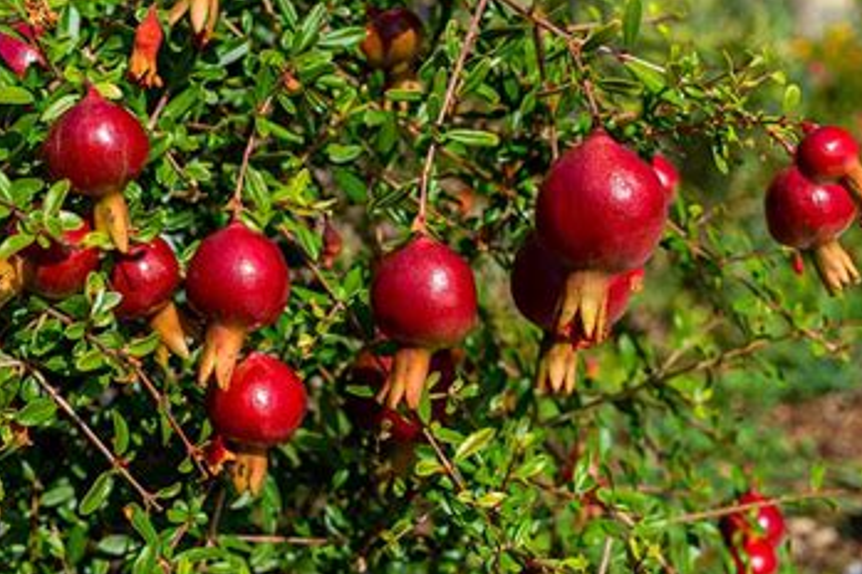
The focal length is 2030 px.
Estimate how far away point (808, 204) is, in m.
0.804
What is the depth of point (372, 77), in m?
0.921
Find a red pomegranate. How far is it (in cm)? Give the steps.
Pixel: (598, 226)
Edges: (583, 332), (610, 137)
Span in the image = sqrt((610 - 583)**2 + (332 - 137)**2) = 197 px
Physical span ~ 6.9 cm
Distance = focal length * physical span / span in the image = 2030 * 6.9 / 197 = 71.1 cm
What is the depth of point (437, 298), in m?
0.746
